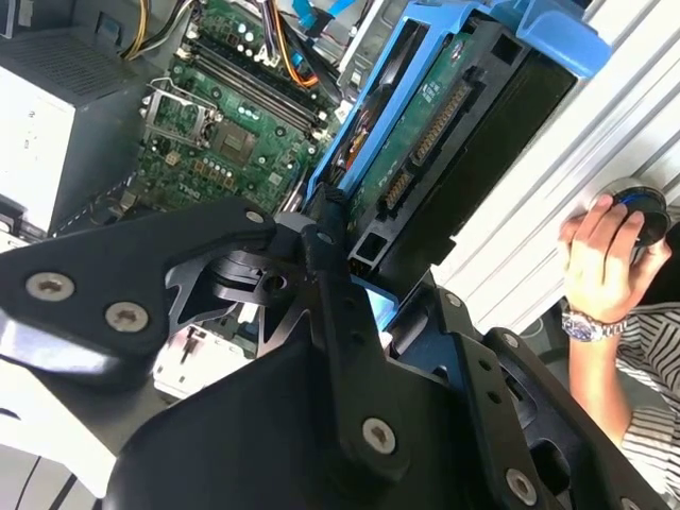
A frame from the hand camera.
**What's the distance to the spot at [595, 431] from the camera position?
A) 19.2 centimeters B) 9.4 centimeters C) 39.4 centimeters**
B)

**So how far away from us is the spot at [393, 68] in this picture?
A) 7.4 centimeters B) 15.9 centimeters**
B)

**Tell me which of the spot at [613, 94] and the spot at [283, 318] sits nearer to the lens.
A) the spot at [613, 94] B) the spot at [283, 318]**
B)

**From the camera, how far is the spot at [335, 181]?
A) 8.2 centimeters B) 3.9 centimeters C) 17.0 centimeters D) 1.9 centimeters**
C)

